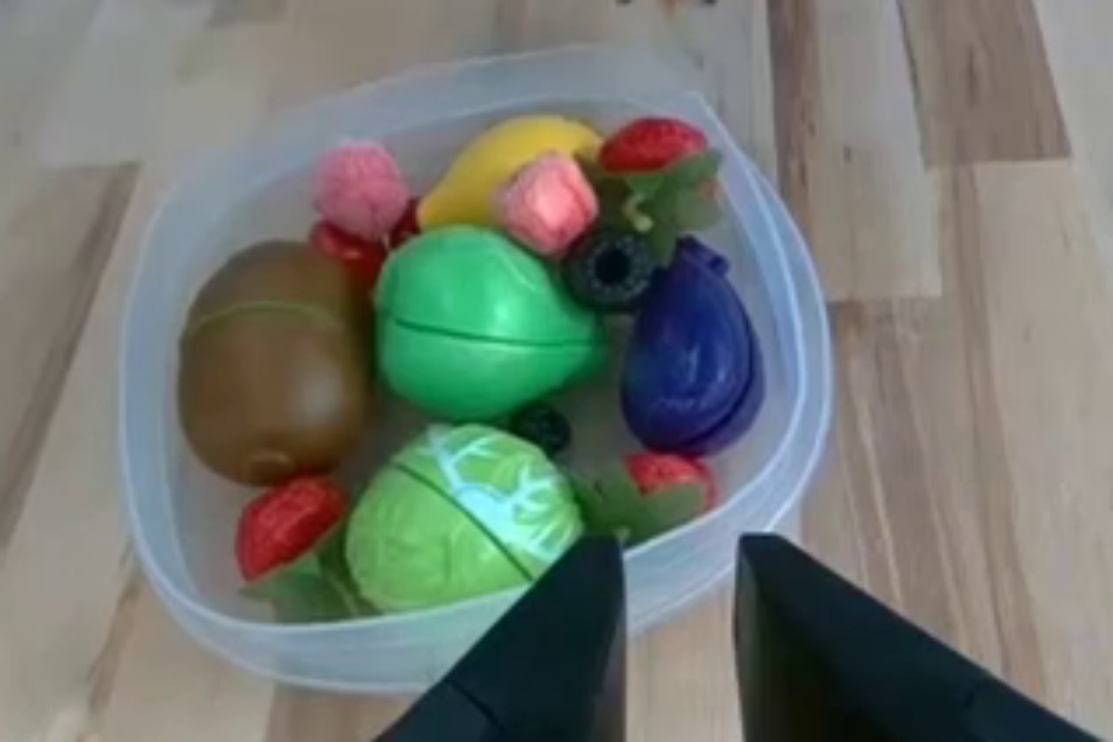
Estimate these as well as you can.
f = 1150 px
**Question:** Would a block dropped immediately to the image-right of the toy produce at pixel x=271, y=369 crowd the space between the toy produce and the smooth purple eggplant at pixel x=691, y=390?
Options: no | yes
**Answer:** yes

**Question:** If you ran np.flipud on the photo, which side would the toy produce appear on, right or left?
Options: right | left
**Answer:** left

